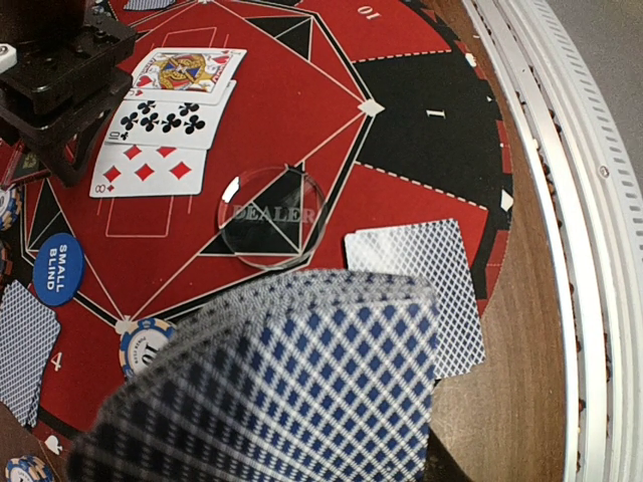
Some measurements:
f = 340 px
**Question:** Depth order question: does the spot at [348, 13] come after the spot at [536, 270] going away from the camera?
(1) No (2) Yes
**Answer:** (2)

**Question:** Quick one: depth of the spot at [595, 264]?
(1) 0.79m (2) 0.49m (3) 0.31m (4) 0.19m
**Answer:** (4)

**Question:** Depth-wise, which is further back, the spot at [549, 127] or the spot at [464, 235]?
(1) the spot at [549, 127] (2) the spot at [464, 235]
**Answer:** (1)

**Question:** please estimate depth for the spot at [319, 107]
(1) 0.43m (2) 0.21m (3) 0.90m
**Answer:** (2)

**Question:** What distance separates the spot at [234, 191] from the camera?
(1) 0.19m (2) 0.11m
**Answer:** (1)

**Question:** how far away is the spot at [319, 107] from the spot at [549, 127]
(1) 0.18m (2) 0.30m
**Answer:** (1)

